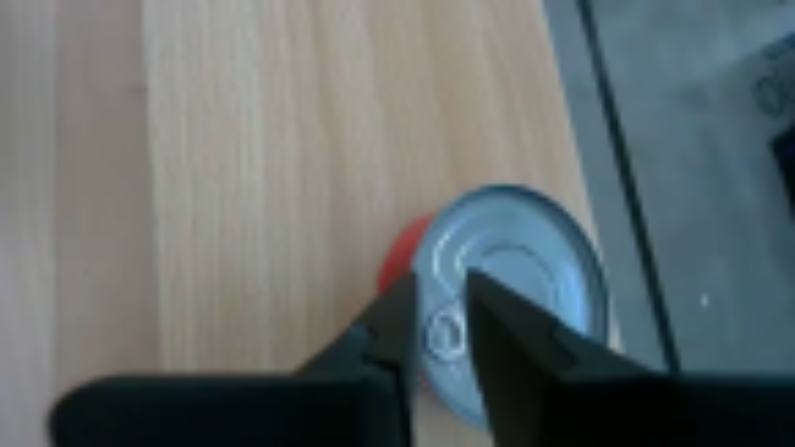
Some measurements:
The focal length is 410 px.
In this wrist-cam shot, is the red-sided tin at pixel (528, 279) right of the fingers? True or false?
True.
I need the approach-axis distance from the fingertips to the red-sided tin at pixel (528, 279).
3 cm.
